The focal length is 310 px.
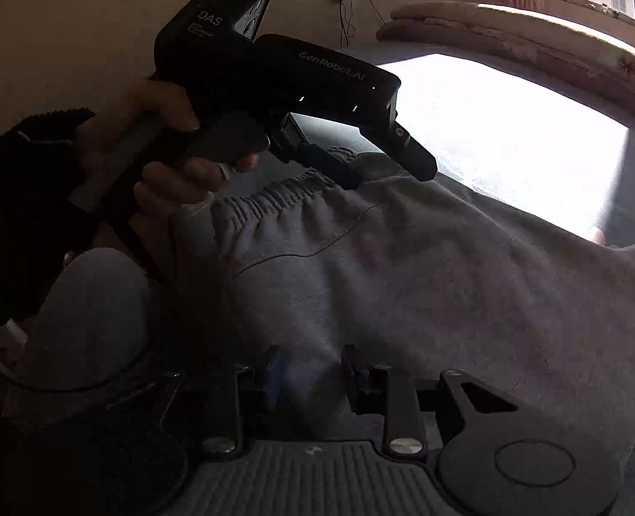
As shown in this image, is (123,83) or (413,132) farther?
(123,83)

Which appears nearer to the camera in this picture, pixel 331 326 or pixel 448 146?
pixel 331 326

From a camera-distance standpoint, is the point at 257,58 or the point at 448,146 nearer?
the point at 257,58

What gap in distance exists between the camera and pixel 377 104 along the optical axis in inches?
5.42

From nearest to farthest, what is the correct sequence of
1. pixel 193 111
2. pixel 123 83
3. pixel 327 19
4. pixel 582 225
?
pixel 193 111, pixel 582 225, pixel 123 83, pixel 327 19

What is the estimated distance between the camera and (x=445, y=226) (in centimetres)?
20.5

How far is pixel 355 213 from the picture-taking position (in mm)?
237

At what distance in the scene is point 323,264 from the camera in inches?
8.37

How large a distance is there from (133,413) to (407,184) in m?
0.228

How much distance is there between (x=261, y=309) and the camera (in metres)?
0.177

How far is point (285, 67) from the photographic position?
13.7 cm

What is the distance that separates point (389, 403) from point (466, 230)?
0.160 meters

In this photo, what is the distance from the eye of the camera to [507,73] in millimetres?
598

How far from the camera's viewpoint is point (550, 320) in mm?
146

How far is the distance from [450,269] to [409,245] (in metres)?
0.034

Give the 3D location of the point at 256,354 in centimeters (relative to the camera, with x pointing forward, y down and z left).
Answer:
(16.0, 5.1, 3.2)

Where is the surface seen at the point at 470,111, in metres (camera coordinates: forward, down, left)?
(0.419, -0.234, -0.239)

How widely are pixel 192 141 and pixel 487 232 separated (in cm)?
19.6

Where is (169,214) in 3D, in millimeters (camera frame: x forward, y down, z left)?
(182, -28, 92)

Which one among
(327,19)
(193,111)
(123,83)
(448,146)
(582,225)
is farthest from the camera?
(327,19)

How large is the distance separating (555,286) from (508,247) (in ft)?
0.136

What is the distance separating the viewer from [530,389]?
0.405 ft

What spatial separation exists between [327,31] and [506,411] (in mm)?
1916
